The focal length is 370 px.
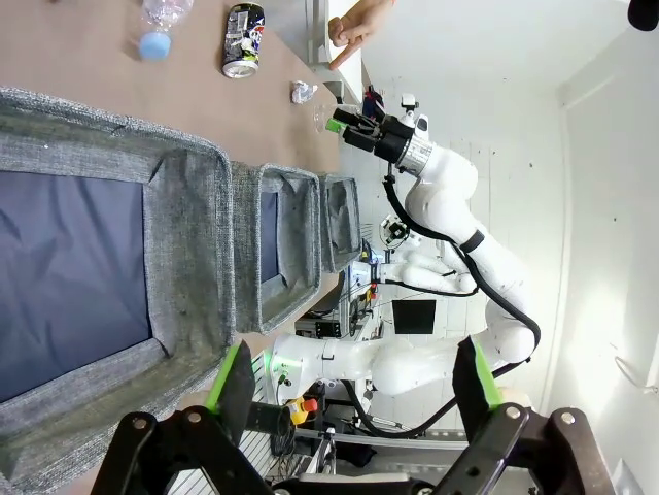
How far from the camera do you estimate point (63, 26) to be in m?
0.210

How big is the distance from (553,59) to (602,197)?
1222 millimetres

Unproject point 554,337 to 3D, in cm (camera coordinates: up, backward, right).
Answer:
(-88.2, -338.8, 231.7)

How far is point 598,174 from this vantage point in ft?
8.382

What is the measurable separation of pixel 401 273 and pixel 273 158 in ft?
5.019

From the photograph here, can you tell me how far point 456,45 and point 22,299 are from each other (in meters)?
3.123

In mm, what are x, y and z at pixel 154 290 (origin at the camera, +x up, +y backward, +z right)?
(-38, -360, -187)

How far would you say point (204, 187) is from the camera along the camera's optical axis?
35.6 cm

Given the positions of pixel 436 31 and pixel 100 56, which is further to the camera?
pixel 436 31

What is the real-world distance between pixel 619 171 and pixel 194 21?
300.9cm

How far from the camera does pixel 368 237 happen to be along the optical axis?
269.6cm

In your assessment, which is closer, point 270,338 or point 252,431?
point 270,338

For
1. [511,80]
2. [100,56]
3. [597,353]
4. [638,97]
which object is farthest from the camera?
[511,80]

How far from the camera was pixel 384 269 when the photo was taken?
214.3cm

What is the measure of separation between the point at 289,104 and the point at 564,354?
364.9 centimetres

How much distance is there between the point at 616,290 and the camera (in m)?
2.290

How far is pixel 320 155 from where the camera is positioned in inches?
38.01

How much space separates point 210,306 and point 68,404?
0.180m

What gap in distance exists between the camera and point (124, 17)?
277 millimetres

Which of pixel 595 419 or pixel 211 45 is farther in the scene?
pixel 595 419

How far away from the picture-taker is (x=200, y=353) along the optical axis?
1.214ft

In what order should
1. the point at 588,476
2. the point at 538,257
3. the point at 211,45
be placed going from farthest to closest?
the point at 538,257 > the point at 211,45 > the point at 588,476

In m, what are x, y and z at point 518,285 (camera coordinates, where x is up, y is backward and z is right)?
(-0.064, -0.693, 0.373)
